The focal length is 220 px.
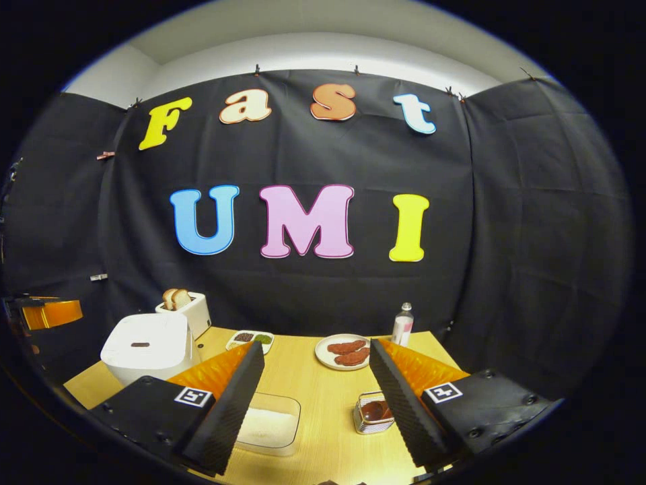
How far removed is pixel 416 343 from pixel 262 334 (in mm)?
559

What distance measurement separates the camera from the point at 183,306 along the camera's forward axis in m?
0.584

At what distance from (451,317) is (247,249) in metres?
1.032

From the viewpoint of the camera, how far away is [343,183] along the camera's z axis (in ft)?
2.618

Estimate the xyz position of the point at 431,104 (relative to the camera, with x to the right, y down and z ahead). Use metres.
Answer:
(0.588, -0.838, 0.817)

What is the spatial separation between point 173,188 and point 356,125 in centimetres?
82.6

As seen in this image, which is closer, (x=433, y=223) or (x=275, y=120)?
(x=275, y=120)

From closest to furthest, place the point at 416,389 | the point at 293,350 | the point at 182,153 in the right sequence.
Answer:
1. the point at 416,389
2. the point at 293,350
3. the point at 182,153

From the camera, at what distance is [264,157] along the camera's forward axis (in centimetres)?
75.8

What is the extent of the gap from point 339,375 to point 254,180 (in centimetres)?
80.5

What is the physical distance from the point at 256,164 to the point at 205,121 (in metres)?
0.374

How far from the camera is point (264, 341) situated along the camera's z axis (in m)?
0.654

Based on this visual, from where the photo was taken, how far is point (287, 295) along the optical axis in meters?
0.820

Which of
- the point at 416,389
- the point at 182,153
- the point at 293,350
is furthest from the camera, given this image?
the point at 182,153

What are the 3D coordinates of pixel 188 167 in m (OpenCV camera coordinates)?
(-0.557, -0.361, 0.721)

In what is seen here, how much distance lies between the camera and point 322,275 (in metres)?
0.823

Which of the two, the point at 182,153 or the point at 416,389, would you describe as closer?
the point at 416,389

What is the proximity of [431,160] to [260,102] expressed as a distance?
820mm

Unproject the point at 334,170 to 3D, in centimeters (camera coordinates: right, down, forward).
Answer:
(4.7, -31.7, 79.0)

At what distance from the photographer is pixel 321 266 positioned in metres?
0.819

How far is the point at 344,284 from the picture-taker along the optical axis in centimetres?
83.3

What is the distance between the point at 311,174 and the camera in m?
0.783

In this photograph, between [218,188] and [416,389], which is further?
[218,188]
